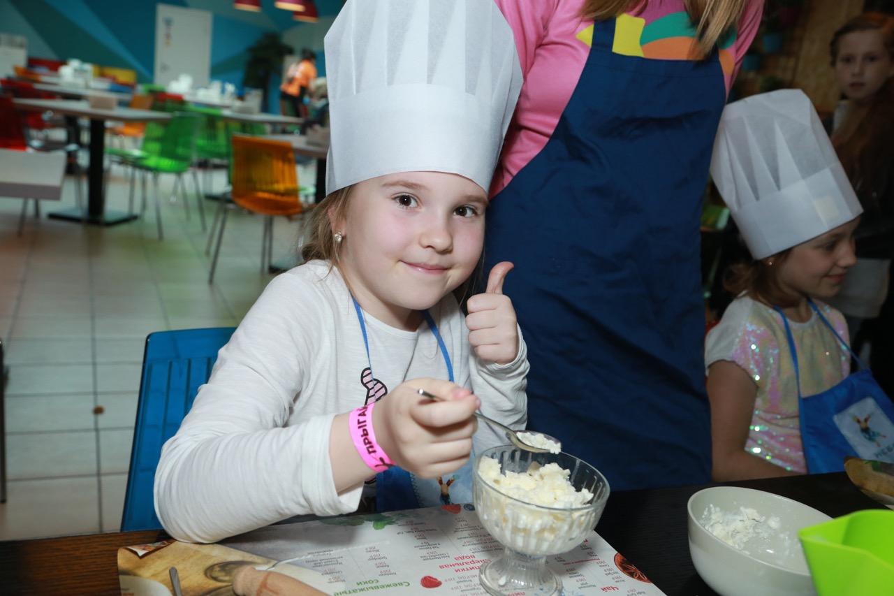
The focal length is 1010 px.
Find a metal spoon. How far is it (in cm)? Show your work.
Position in the image: (497, 425)
Endpoints: (417, 389), (549, 452)
Size in the image = √((549 − 417)² + (452 − 389)²) = 146 px
Physical size ≈ 12.6 cm
Depth = focal length × physical size / size in the image = 1010 × 12.6 / 146 = 87.2 cm
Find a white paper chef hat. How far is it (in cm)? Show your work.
Position in the image: (779, 172)
Endpoints: (750, 96), (805, 240)
Size in the image = √((805 − 750)² + (240 − 96)²) = 154 px
Physical size ≈ 22.0 cm
Depth = focal length × physical size / size in the image = 1010 × 22.0 / 154 = 144.3 cm
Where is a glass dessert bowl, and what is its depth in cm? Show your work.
Position in the image: (533, 515)
Endpoints: (513, 593), (550, 453)
Size in the image = √((550 − 513)² + (593 − 453)²) = 145 px
Physical size ≈ 11.3 cm
Depth = focal length × physical size / size in the image = 1010 × 11.3 / 145 = 78.7 cm
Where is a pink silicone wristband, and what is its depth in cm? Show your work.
Position in the image: (367, 439)
Endpoints: (356, 409), (380, 471)
Size in the image = √((380 − 356)² + (471 − 409)²) = 66 px
Physical size ≈ 5.2 cm
Depth = focal length × physical size / size in the image = 1010 × 5.2 / 66 = 79.6 cm
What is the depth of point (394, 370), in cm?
112.3
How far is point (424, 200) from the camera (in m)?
1.01
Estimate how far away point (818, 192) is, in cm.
145.9
